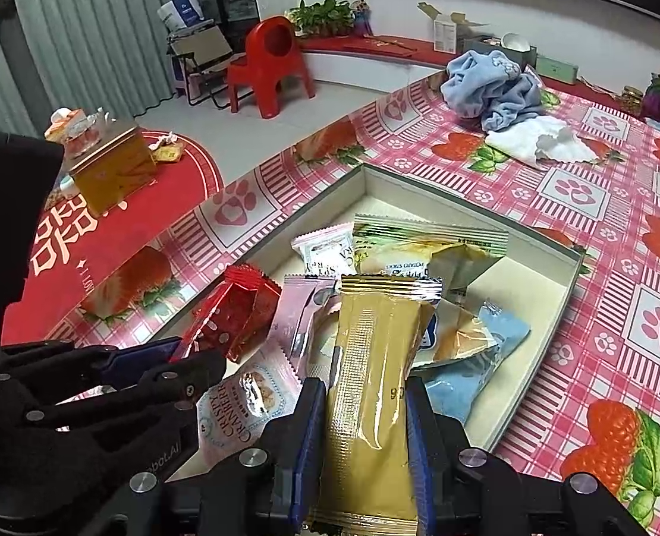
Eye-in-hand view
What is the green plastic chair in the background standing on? The chair is red; it stands on the grey floor.
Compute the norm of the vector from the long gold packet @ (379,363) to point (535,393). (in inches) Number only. 5.7
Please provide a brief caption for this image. Robotic gripper above a box of assorted wrapped snacks
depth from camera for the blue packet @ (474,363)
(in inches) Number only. 7.8
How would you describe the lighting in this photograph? The scene is brightly and fairly evenly lit, with glossy reflections on the wrappers.
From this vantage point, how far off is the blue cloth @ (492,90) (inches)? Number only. 14.8
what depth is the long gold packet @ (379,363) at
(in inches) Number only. 4.6
